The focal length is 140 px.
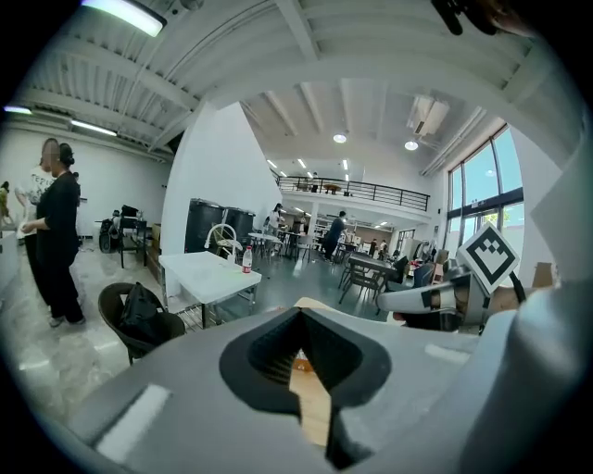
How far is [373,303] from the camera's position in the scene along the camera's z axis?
1.91 m

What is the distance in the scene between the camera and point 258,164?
3.55 meters

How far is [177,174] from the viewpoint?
50.56 inches

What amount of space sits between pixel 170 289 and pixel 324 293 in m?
2.16

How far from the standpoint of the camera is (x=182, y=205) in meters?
1.45

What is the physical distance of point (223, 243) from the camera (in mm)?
1816

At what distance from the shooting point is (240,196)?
9.849 ft

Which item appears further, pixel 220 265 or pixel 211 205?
pixel 211 205

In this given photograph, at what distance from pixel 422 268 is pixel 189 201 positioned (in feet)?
10.32

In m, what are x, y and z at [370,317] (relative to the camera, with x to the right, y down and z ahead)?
(0.900, 0.962, 1.524)

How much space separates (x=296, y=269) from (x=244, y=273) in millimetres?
2127

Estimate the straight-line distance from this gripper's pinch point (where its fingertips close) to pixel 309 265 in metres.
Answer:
3.57

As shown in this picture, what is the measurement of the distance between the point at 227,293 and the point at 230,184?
2.56 metres

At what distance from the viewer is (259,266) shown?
8.928 feet

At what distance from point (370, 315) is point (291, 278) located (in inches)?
55.09

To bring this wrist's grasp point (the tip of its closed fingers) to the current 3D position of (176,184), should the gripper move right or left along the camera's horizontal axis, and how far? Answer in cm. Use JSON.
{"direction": "left", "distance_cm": 146.4}

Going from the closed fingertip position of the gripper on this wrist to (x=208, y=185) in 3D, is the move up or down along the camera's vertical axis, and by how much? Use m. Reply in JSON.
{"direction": "up", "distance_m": 0.980}

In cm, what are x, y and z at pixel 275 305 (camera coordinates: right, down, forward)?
(-25.9, 74.7, 150.4)

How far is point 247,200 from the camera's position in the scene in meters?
3.31

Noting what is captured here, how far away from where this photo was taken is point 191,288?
613 millimetres

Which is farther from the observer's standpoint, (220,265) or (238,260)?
(238,260)

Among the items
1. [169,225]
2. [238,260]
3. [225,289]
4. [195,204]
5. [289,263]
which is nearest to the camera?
[225,289]

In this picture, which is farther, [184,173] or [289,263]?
[289,263]

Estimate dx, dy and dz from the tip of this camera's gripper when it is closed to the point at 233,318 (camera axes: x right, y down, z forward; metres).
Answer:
(-0.604, 0.654, 1.009)

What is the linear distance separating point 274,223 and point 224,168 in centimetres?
206.2

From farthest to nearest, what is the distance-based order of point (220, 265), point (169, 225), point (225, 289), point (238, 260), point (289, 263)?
point (289, 263) → point (238, 260) → point (169, 225) → point (220, 265) → point (225, 289)

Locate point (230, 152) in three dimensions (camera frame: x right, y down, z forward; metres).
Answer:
(-1.364, -1.775, 2.378)
